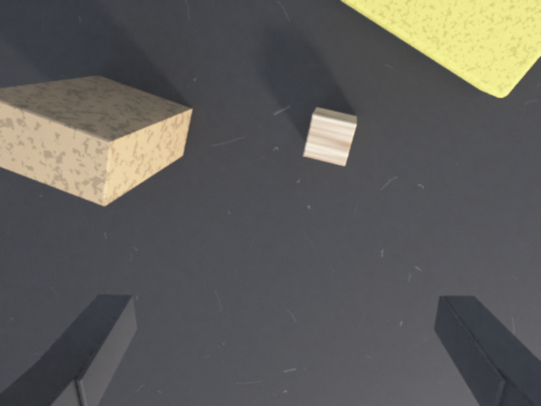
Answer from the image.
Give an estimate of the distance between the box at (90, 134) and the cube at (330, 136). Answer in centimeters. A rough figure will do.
12 centimetres

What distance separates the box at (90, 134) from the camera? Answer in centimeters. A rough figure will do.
17 centimetres

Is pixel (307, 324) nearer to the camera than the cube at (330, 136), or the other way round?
the cube at (330, 136)

